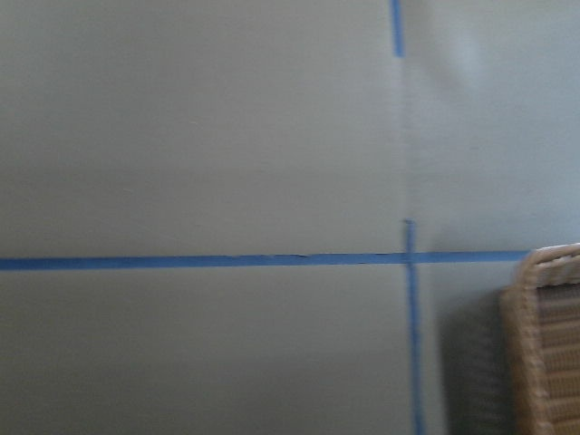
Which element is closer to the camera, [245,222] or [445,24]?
[245,222]

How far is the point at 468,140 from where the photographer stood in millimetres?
425

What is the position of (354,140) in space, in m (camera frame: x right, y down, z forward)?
(0.063, -0.077, 0.411)

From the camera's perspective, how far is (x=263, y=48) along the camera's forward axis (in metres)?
0.42

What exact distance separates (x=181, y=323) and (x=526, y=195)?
0.35 meters

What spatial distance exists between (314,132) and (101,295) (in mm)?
241

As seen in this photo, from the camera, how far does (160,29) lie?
0.41 meters

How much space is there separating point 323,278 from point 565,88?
0.34 meters

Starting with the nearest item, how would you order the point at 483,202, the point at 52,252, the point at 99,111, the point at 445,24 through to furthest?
the point at 52,252 < the point at 99,111 < the point at 483,202 < the point at 445,24

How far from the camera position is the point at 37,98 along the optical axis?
1.246 ft

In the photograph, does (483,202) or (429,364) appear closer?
(429,364)

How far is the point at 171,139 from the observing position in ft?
1.27

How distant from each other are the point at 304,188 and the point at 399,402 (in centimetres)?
20.8

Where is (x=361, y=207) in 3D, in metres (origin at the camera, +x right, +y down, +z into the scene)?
(0.067, -0.012, 0.398)

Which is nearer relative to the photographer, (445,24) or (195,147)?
(195,147)

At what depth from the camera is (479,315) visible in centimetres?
39.0

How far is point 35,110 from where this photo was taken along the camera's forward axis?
37.8cm

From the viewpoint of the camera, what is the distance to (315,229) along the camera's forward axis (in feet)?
1.28

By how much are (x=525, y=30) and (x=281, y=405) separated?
0.46m

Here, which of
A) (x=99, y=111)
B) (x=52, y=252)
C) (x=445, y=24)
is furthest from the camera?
(x=445, y=24)

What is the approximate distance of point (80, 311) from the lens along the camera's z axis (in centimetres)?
35.1

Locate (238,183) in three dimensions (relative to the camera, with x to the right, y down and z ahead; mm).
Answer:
(-48, -34, 389)

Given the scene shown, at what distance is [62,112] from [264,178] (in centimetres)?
19.1
